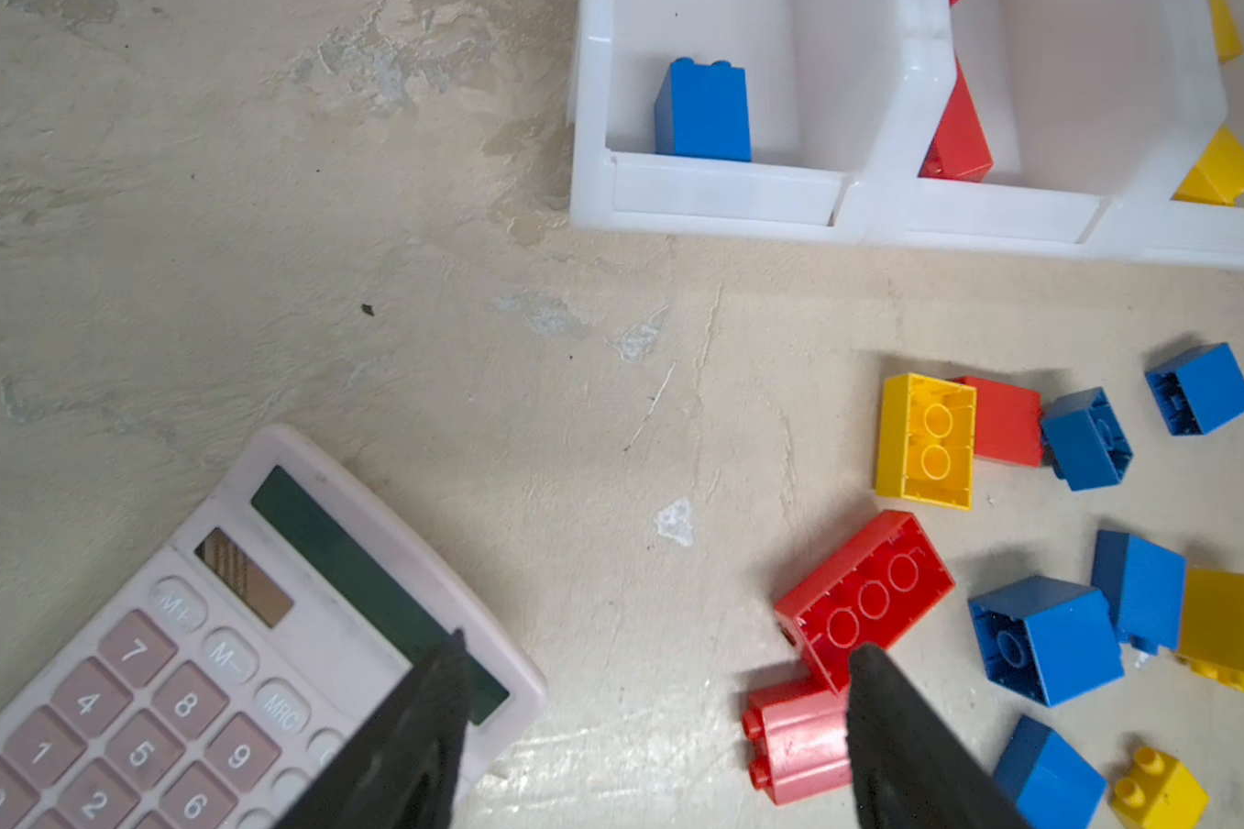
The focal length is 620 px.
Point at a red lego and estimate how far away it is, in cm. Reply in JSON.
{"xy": [876, 587], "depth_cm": 24.3}
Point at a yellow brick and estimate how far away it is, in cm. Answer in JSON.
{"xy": [925, 407], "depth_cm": 26.1}
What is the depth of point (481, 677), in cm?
18.9
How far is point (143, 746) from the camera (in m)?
0.183
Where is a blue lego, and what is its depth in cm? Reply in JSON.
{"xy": [1048, 640], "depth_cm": 24.0}
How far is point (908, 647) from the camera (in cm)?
26.0
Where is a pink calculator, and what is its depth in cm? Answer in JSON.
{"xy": [149, 755], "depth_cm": 18.3}
